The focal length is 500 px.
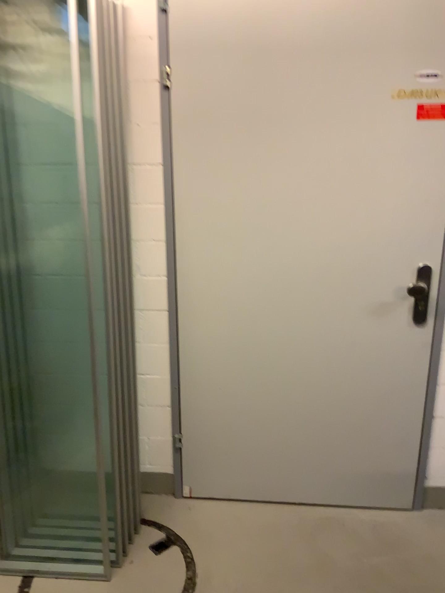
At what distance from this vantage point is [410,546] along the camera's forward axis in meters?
1.98

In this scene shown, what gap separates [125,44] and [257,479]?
1.87 metres

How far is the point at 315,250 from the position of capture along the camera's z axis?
1.93 meters

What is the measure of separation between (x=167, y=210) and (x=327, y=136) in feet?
2.18

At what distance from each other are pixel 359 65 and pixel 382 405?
4.37 feet

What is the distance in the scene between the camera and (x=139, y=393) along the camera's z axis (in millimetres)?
2182

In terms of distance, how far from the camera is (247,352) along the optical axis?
207 cm

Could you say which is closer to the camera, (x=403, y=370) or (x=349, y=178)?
(x=349, y=178)

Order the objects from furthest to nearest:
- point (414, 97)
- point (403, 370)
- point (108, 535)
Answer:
point (403, 370), point (108, 535), point (414, 97)

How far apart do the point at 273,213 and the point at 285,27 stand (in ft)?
2.11

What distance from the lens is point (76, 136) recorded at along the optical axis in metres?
1.70

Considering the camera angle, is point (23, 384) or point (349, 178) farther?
point (23, 384)

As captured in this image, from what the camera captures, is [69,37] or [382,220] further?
[382,220]

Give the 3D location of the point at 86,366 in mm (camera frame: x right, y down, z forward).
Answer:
(-598, 335, 2184)

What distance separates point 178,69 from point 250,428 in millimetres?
1479

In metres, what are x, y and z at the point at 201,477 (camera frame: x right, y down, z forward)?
(-0.09, 0.85, 2.26)

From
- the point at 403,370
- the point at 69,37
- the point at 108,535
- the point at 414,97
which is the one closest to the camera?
the point at 69,37

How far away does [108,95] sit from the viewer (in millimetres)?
1718

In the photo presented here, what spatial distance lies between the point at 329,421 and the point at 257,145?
118cm

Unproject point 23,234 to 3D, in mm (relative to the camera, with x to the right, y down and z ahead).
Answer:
(-809, -229, 2023)

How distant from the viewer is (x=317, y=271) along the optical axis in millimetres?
1953

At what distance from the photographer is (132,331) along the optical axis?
6.51 feet

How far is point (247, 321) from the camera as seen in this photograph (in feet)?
6.67
